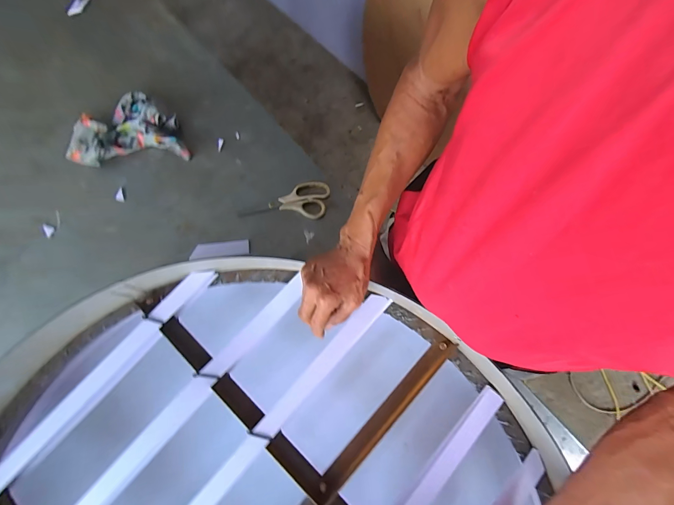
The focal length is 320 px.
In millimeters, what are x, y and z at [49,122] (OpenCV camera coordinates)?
(-638, -289, 720)

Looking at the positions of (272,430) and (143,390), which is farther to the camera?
(143,390)

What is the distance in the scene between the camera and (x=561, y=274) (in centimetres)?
23.0

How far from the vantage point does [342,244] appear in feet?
1.454

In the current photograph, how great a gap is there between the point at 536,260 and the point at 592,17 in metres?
0.150

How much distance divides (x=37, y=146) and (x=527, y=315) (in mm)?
970

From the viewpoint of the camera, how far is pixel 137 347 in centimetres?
49.7

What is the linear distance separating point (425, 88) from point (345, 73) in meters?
1.482

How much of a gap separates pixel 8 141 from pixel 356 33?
1.531 meters

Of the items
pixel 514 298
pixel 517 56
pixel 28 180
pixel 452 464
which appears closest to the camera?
pixel 517 56

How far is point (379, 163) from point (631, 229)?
28.6 cm

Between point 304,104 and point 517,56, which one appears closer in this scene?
point 517,56

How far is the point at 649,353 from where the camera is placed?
0.744ft

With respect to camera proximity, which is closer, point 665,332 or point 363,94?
point 665,332

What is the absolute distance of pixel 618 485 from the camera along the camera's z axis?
329mm

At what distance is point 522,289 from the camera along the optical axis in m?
0.270

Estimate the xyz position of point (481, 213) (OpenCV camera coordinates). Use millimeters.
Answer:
(116, -31, 261)

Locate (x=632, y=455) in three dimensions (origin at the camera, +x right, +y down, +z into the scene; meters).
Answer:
(0.299, 0.206, 0.328)

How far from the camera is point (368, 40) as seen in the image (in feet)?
3.866

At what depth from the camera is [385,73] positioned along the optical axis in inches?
47.85

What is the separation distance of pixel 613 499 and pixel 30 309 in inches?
34.62

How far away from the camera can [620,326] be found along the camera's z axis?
22.2cm

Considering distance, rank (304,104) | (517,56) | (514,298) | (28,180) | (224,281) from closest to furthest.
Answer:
(517,56) → (514,298) → (224,281) → (28,180) → (304,104)
